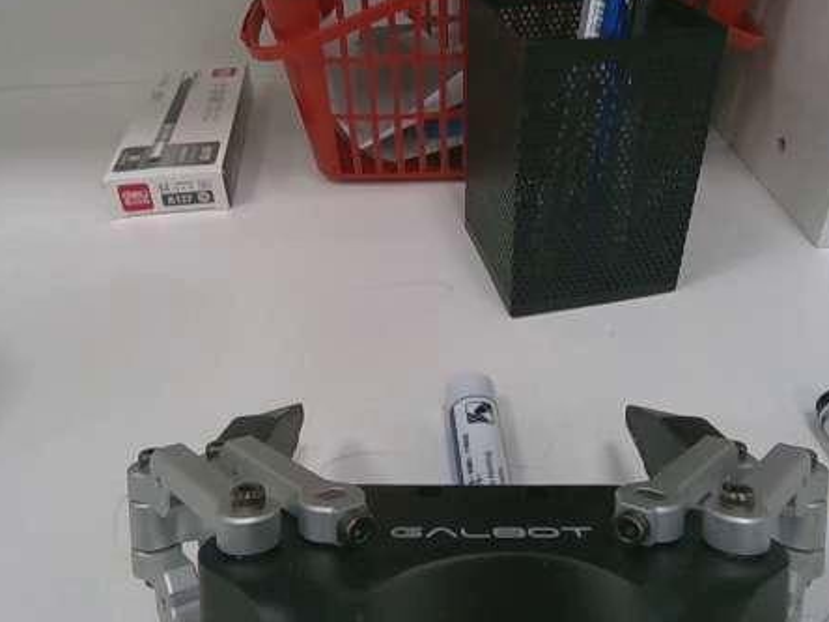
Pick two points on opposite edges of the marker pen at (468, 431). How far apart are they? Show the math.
Physical size ≈ 1.6 cm
Edges: (448, 435), (502, 427)
Size in the image = √((502 − 448)² + (435 − 427)²) = 55 px
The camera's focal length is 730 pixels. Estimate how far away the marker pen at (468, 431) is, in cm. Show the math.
Distance = focal length × physical size / size in the image = 730 × 1.6 / 55 = 21.2 cm
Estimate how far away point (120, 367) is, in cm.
26.6
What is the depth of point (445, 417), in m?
0.239
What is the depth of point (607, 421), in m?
0.237
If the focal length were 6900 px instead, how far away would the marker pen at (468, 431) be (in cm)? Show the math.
Distance = focal length × physical size / size in the image = 6900 × 1.6 / 55 = 200.7 cm
